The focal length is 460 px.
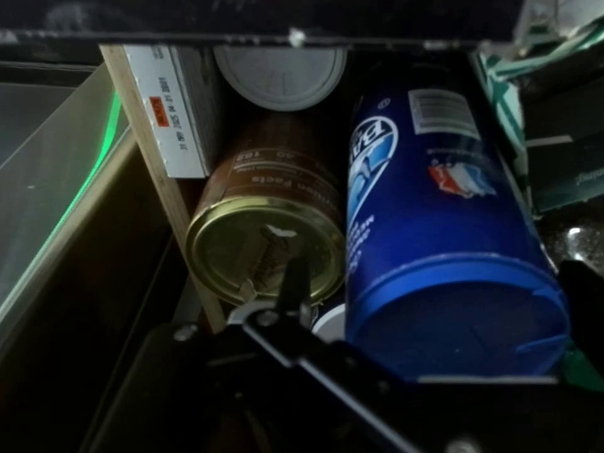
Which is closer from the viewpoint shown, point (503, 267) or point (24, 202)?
point (503, 267)

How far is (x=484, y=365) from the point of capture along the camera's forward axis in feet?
0.484

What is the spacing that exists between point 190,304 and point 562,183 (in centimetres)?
25.5

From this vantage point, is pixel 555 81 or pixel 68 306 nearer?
pixel 555 81

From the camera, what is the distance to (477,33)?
103 mm

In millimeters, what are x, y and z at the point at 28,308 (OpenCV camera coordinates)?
(-114, 35, 206)

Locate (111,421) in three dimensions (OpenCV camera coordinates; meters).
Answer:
(-0.034, 0.035, 0.086)

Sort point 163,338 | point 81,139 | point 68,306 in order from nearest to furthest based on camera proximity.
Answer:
point 163,338 → point 68,306 → point 81,139

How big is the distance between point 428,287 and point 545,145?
11.0 centimetres

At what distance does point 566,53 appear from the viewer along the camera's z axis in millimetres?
143

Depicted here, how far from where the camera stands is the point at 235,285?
0.788 feet

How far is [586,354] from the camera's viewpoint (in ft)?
0.439

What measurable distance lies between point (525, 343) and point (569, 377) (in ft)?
0.219

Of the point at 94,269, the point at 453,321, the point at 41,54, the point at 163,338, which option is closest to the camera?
the point at 163,338

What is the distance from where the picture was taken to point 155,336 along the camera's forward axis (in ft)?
0.366

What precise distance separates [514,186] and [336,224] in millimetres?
79

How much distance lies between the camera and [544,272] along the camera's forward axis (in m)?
0.131

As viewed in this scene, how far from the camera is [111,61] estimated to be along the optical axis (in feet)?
0.680

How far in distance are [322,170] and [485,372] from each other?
0.119 m

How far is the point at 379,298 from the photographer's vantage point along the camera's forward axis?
136 mm

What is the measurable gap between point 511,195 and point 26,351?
20.5cm

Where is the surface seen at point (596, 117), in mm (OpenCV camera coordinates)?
(126, -47, 188)

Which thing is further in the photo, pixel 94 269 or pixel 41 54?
pixel 41 54
